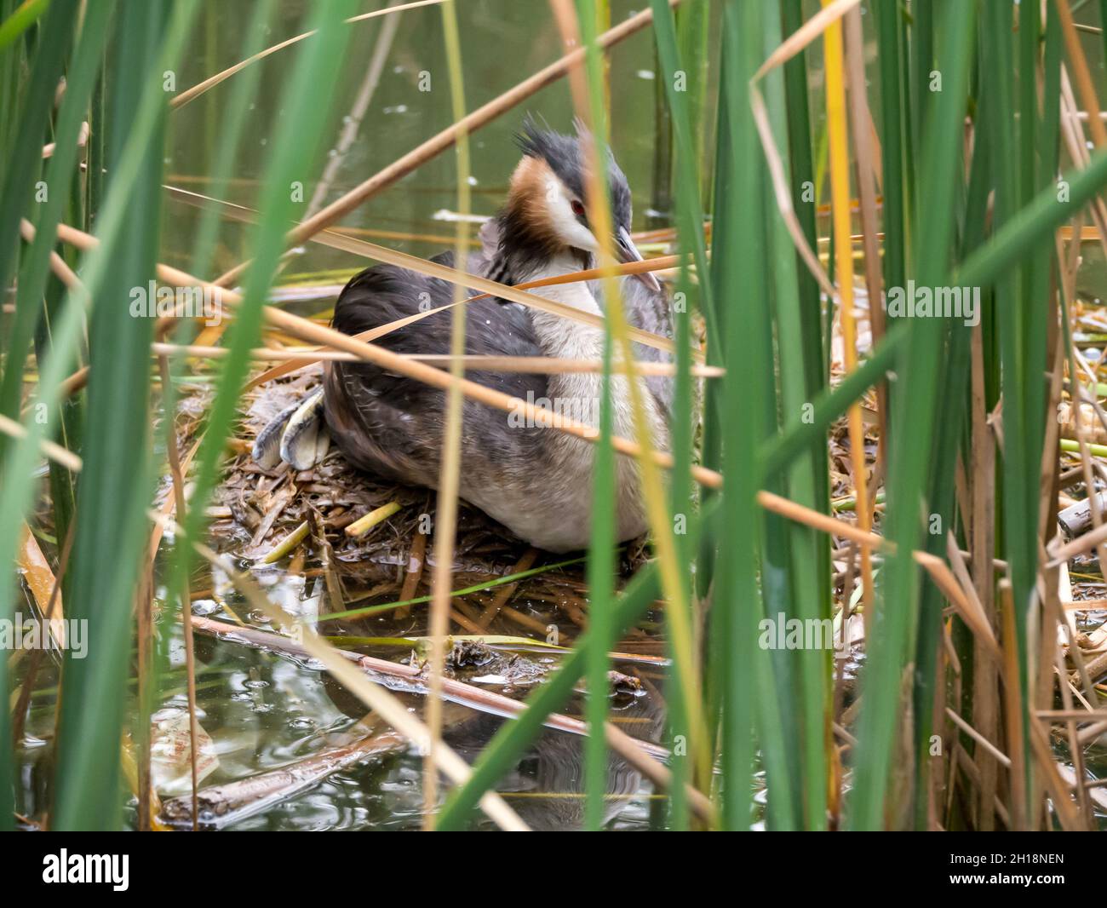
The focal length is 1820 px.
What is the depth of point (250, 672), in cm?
118.2
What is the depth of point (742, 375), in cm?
75.1
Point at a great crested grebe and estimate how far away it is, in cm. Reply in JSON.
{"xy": [502, 329], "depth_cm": 136.3}
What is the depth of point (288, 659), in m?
1.20
